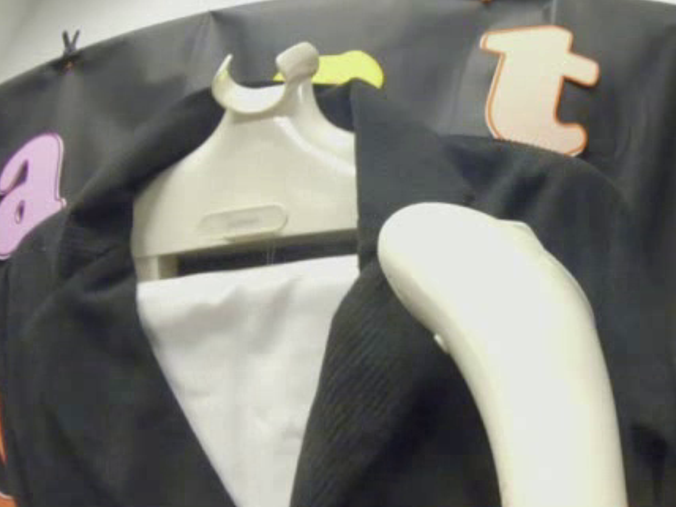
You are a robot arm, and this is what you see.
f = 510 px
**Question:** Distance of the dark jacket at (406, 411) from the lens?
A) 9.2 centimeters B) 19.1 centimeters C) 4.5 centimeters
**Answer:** B)

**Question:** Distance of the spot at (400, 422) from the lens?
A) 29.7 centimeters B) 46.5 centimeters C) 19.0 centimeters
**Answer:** C)

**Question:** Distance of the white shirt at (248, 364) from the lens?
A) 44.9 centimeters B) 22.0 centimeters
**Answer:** B)

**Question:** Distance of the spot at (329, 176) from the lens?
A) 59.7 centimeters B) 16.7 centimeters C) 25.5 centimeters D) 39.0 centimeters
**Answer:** C)

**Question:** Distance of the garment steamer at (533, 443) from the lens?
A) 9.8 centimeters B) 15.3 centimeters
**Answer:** A)

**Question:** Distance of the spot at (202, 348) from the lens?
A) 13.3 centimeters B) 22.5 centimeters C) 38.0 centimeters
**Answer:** B)

